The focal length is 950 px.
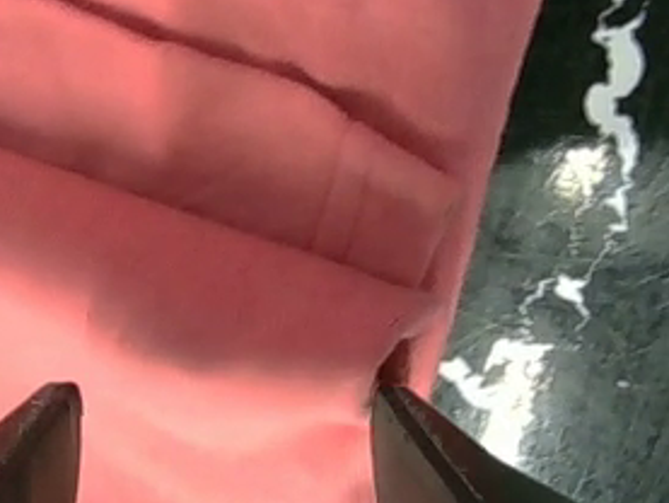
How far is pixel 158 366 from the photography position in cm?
15.3

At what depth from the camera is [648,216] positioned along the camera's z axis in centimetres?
16.4

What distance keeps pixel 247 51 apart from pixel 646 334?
3.50 inches

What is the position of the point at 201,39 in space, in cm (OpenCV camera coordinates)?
(-2.2, -3.4, 15.2)

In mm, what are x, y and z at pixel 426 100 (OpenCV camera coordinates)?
(14, -23, 147)

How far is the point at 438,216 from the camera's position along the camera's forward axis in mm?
154

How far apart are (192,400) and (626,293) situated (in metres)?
0.080

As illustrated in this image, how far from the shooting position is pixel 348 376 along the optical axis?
0.150m

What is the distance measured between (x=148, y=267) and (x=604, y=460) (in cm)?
10.5

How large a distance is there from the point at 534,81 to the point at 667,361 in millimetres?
61

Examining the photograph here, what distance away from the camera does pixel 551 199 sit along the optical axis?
16.7 centimetres

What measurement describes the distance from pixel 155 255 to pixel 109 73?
3.2cm

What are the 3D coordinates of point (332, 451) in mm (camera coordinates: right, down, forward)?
(-1, 38, 182)

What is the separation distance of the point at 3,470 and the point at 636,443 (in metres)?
0.135

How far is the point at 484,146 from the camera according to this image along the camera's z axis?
5.98 inches

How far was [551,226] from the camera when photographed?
0.559ft

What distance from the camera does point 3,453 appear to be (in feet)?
0.354

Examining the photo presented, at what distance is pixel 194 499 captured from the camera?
21.0cm
